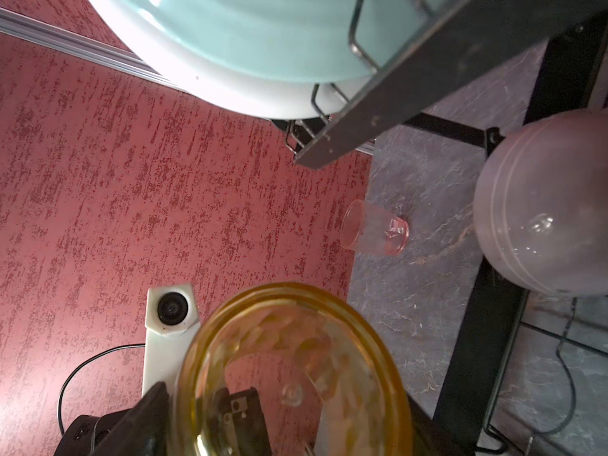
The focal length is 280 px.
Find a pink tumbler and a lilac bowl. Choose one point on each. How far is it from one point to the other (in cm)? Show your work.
Pink tumbler: pixel (375, 229), depth ≈ 44.7 cm
Lilac bowl: pixel (556, 205), depth ≈ 15.1 cm
Offset across the image ≈ 1.1 cm
Depth offset = 44.7 - 15.1 = 29.6 cm
Straight-line distance = √(offset across the image² + depth offset²) = √(1.1² + 29.6²) = 29.6 cm
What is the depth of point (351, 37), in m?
0.080
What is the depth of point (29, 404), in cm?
57.0
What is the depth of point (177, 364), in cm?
19.4
